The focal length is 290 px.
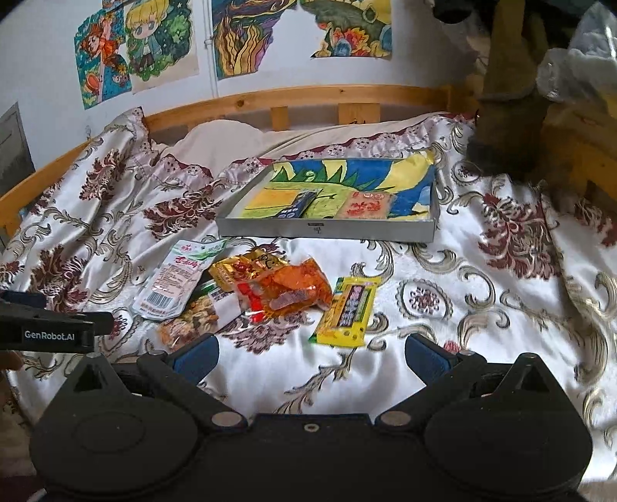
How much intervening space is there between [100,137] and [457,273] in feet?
2.768

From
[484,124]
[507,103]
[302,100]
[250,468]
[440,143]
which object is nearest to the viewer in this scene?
[250,468]

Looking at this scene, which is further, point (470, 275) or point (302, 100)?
point (302, 100)

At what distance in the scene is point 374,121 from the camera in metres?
0.735

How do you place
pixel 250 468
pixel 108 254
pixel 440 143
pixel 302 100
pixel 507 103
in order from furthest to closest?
pixel 302 100
pixel 440 143
pixel 108 254
pixel 507 103
pixel 250 468

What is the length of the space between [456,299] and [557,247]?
0.163 metres

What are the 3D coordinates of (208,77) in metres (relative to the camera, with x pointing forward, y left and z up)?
(0.699, 0.316, 0.577)

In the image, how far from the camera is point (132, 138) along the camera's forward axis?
600mm

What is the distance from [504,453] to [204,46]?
3.228 feet

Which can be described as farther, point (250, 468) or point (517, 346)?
point (517, 346)

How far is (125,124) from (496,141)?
2.845 ft

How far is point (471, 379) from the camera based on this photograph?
7.1cm

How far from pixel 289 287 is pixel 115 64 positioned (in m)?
1.002

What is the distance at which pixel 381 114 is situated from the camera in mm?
723

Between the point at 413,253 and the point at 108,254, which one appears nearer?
the point at 413,253

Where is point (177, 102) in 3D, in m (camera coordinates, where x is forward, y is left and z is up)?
(0.740, 0.429, 0.523)

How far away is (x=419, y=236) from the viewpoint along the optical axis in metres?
0.371

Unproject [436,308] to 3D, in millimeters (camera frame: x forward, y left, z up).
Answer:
(307, -142, -48)

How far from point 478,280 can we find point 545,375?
0.297 m

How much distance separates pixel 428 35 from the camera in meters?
0.594

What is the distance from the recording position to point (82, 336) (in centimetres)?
13.7

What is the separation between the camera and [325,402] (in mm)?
230

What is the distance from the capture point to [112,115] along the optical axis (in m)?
0.735
